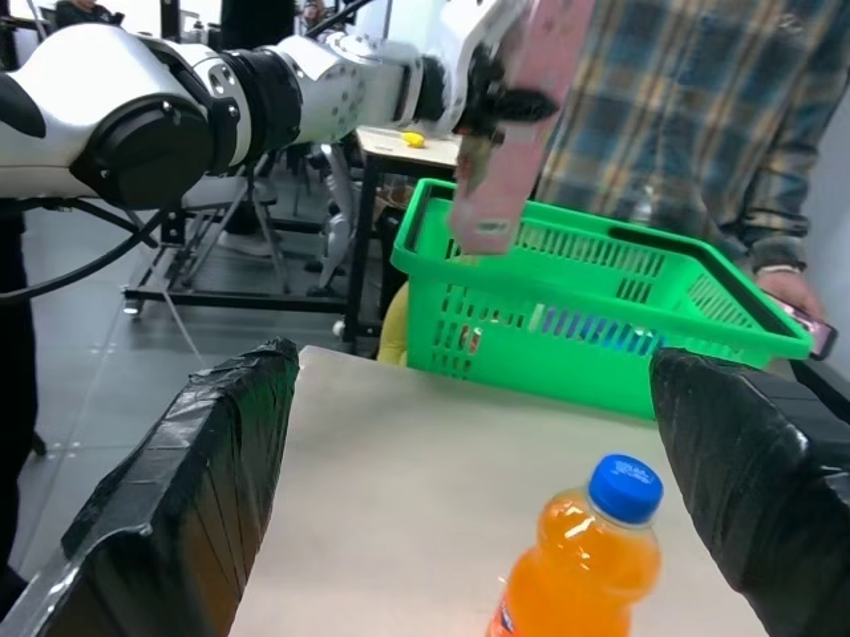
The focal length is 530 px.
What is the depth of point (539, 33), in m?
0.35
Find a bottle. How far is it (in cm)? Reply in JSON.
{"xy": [585, 558], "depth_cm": 22.1}
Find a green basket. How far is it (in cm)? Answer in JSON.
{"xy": [598, 319], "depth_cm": 49.3}
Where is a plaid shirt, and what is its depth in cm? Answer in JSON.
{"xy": [689, 120], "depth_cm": 78.2}
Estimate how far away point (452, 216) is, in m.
0.45
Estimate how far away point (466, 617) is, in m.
0.31
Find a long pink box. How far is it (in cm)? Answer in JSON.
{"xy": [511, 146], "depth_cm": 40.9}
